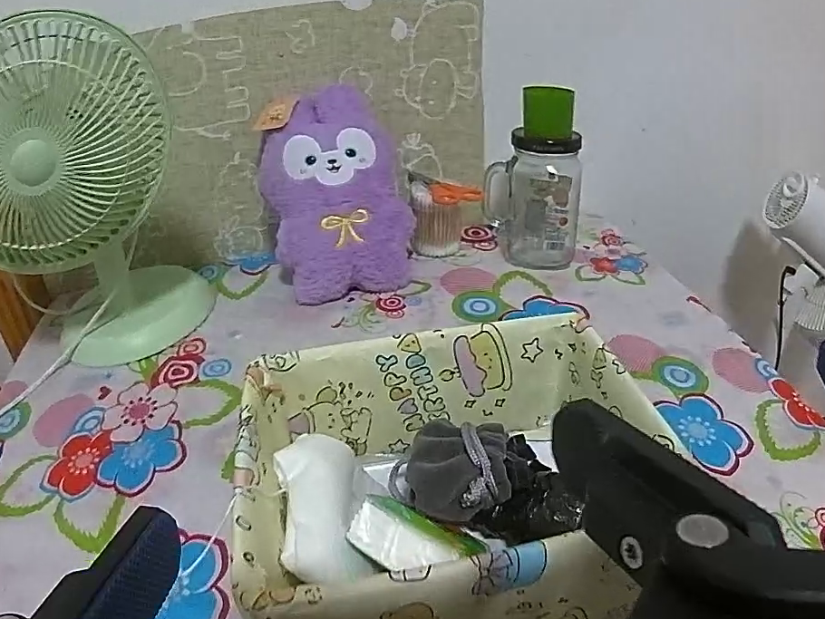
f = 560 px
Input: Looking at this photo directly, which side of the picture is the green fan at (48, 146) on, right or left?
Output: left
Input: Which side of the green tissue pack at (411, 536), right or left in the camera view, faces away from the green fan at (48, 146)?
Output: right
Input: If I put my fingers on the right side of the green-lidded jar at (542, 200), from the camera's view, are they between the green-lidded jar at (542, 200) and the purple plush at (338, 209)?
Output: no
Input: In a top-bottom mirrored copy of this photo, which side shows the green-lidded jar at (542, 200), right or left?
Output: right
